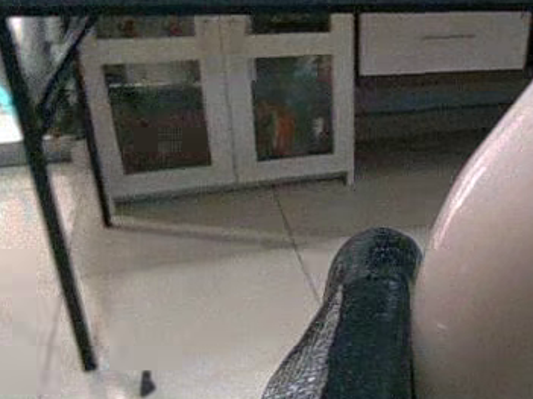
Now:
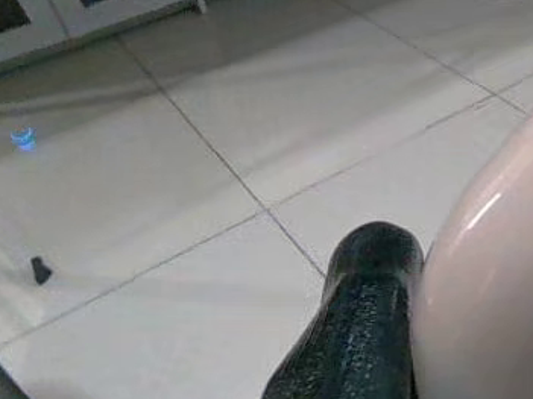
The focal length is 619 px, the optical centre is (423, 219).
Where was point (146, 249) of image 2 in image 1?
[239, 391]
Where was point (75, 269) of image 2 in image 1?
[174, 391]
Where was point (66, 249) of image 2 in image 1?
[172, 371]
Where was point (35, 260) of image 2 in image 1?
[146, 373]
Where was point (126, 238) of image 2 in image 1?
[226, 376]
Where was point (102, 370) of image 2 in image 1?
out of view
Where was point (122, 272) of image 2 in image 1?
out of view
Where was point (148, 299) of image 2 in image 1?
out of view
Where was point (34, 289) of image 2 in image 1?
out of view
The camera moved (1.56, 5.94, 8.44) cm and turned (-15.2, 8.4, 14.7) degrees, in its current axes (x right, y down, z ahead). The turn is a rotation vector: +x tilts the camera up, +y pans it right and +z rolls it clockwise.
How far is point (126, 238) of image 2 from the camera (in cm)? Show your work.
Same point in image 1: (226, 376)
Lens distortion: small
With the camera's turn undone = (226, 376) rotated by (15.2, -8.4, -14.7) degrees = (159, 271)
Shift in x = 159 - 126 = 33 px
Pixels from centre = 159 - 423 = -264 px
Depth = (focal length * move right - pixels from centre * move ahead) / shift = (619 * 1.56 - (-264) * 8.44) / 33 = (965.64 - (-2228.16)) / 33 = 3193.8 / 33 = 96.8 cm
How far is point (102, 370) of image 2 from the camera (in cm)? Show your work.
Same point in image 1: out of view, so can't triangulate
Estimated depth ~ 82.2 cm
